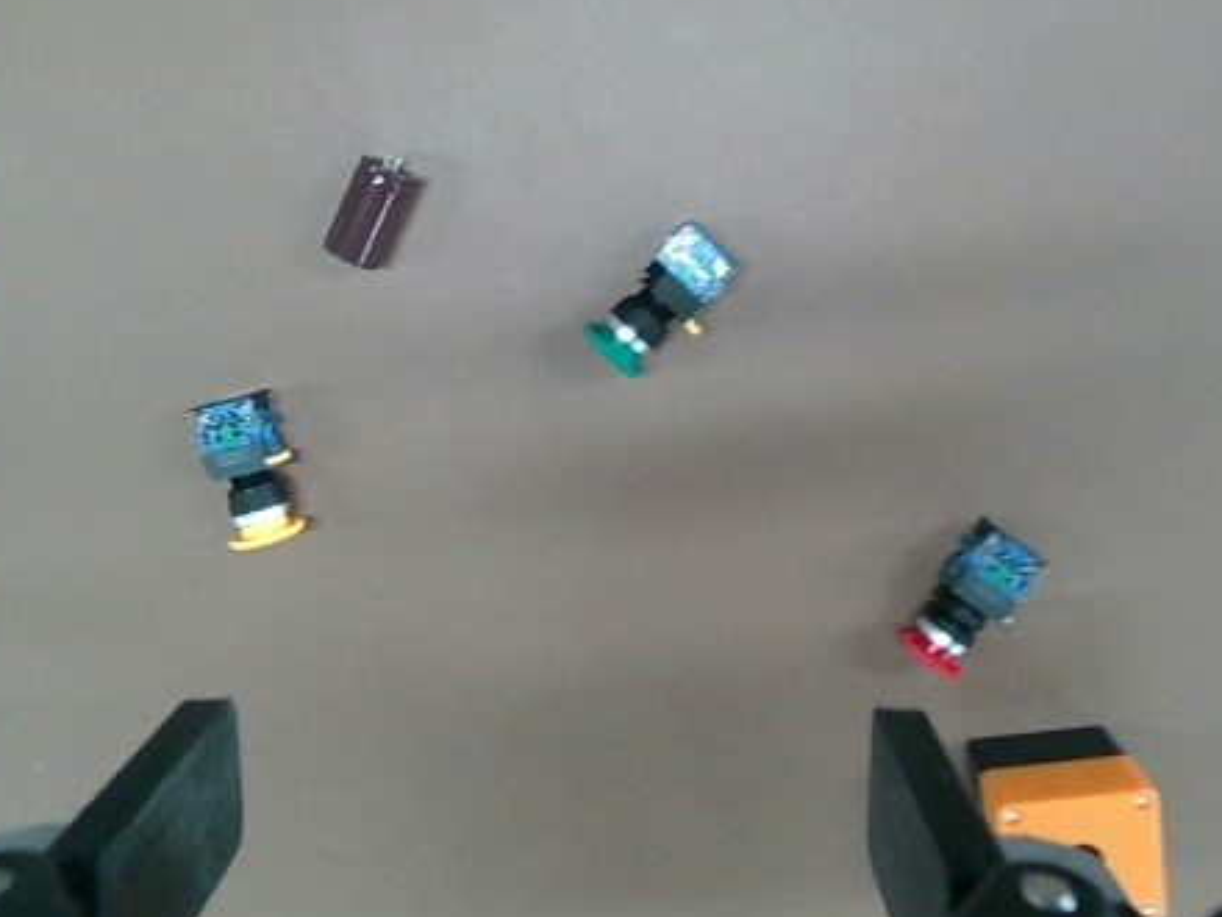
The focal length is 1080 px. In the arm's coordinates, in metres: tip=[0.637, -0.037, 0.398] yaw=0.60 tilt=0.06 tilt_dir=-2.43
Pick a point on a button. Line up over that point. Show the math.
Button: pixel (254, 473)
Where the gripper would land: (652, 358)
Offset right in the image ≈ -0.209 m
Offset up in the image ≈ -0.057 m
Image right, in the arm's axes = (cos(yaw), sin(yaw)) = (cos(0.60), sin(0.60)) = (0.825, 0.565)
Image up, in the arm's axes = (-sin(yaw), cos(yaw)) = (-0.565, 0.825)
Move = offset right × image right + offset up × image up = -0.209 × (0.825, 0.565) + (-0.057) × (-0.565, 0.825) = (-0.140, -0.165) m
New position = tip + move = (0.637, -0.037) + (-0.140, -0.165) = (0.497, -0.202) m
Length of the move = √((-0.140)² + (-0.165)²) = 0.216 m
Already lined up (within 0.02 m)? 0.216 ≥ 0.02, so no
